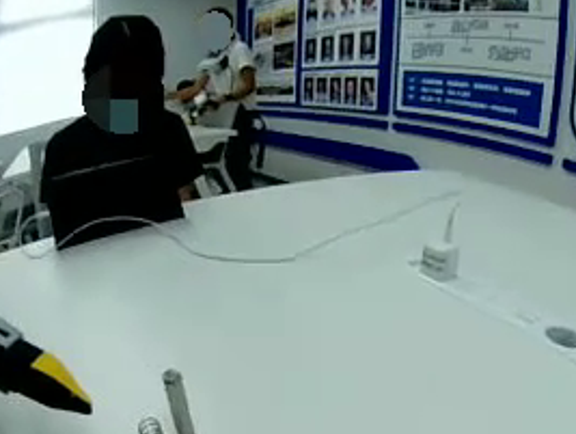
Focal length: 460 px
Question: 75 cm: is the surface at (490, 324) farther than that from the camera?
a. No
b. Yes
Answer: a

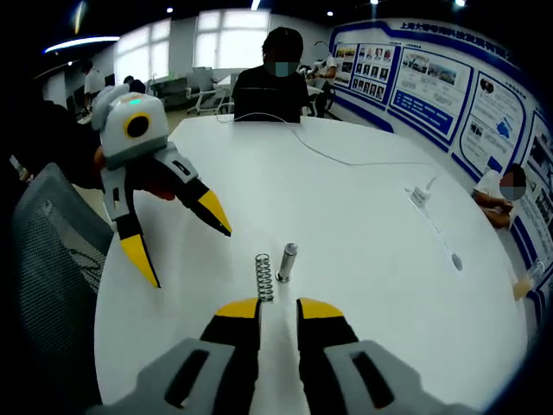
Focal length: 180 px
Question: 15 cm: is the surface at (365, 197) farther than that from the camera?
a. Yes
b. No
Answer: a

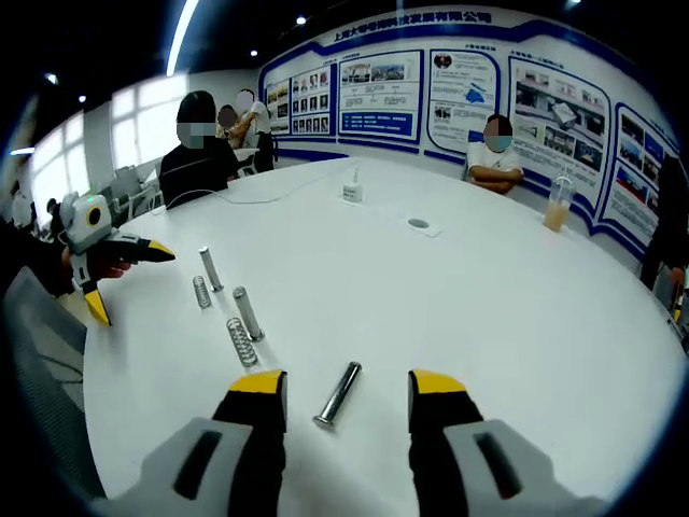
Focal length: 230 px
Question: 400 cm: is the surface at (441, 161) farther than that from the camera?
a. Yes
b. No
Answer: b

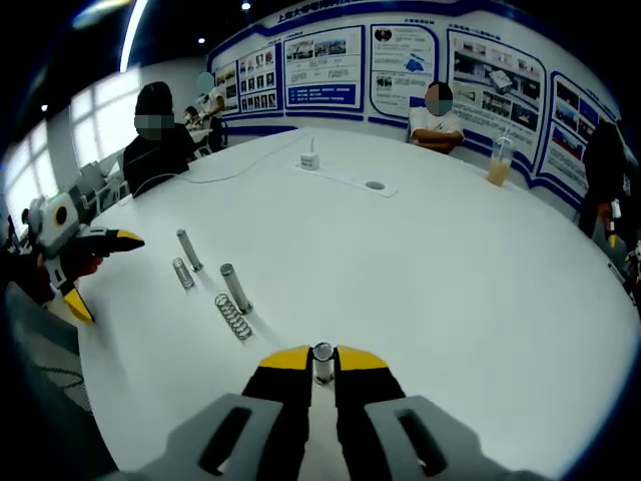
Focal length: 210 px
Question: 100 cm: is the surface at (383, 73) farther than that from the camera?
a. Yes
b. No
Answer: a

